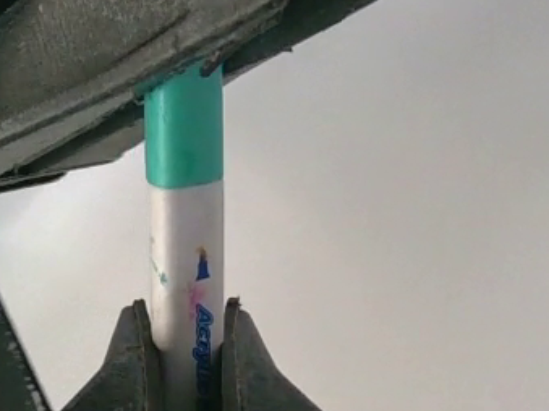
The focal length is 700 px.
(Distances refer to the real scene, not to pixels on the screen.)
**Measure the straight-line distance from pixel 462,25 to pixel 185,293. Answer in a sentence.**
The distance of pixel 462,25 from pixel 185,293 is about 36.4 cm.

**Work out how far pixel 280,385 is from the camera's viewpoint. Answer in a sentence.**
The camera is separated from pixel 280,385 by 9.9 cm.

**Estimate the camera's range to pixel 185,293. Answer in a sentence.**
In camera coordinates, pixel 185,293 has a depth of 10.8 cm.

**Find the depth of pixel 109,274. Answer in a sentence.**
Pixel 109,274 is at a depth of 50.4 cm.

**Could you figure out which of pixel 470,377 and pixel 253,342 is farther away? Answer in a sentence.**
Of pixel 470,377 and pixel 253,342, the camera is farther from pixel 470,377.

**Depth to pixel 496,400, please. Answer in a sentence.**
Relative to the camera, pixel 496,400 sits at a depth of 33.9 cm.

